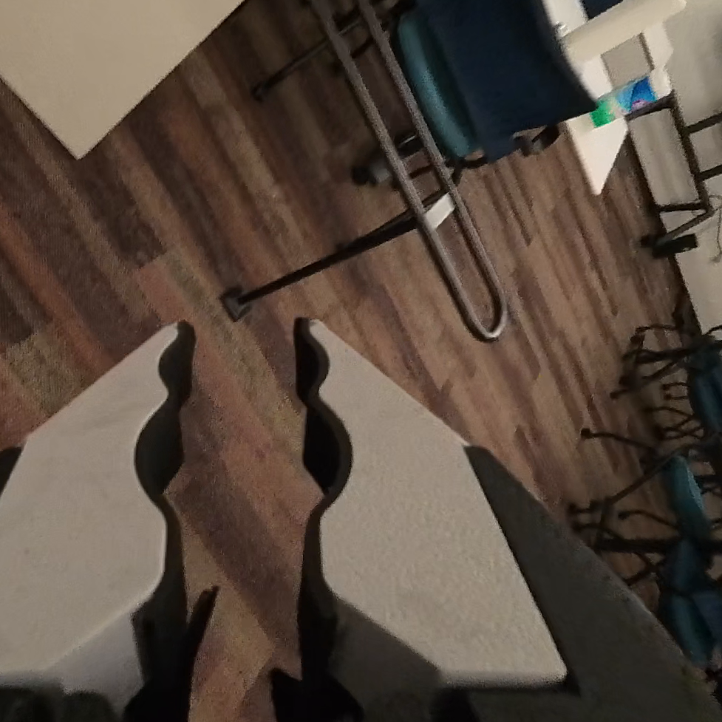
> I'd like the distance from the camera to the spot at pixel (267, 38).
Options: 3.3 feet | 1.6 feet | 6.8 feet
6.8 feet
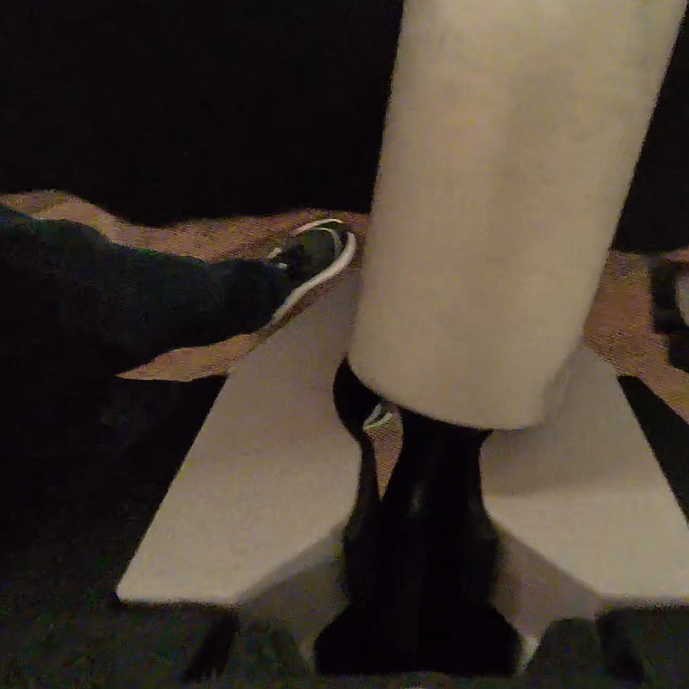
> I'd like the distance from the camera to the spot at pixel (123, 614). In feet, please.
0.2 feet
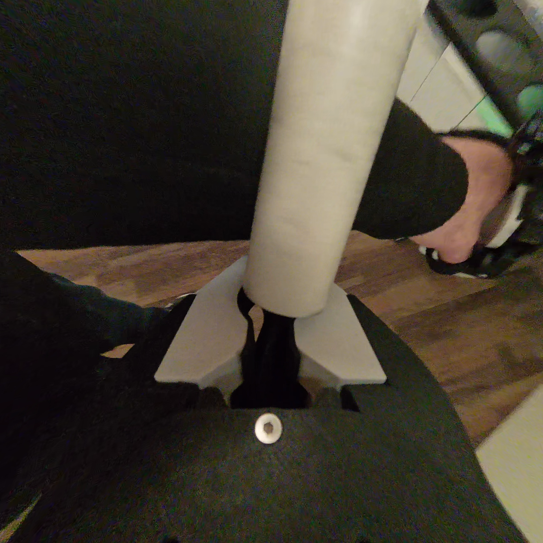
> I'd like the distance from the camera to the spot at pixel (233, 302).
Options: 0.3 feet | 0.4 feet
0.3 feet
